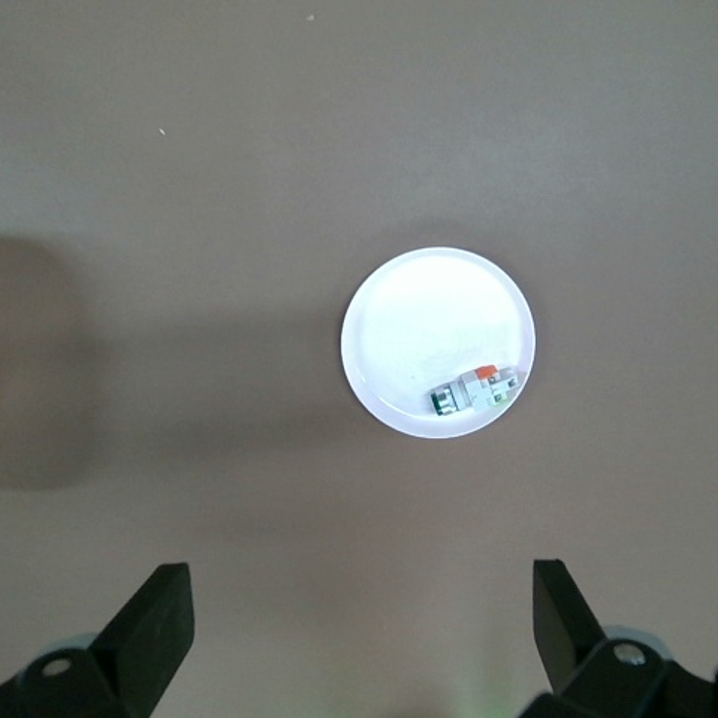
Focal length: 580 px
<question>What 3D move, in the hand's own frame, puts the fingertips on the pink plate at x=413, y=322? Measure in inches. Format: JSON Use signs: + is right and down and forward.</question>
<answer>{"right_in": 1.0, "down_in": -2.0, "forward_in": 16.0}</answer>
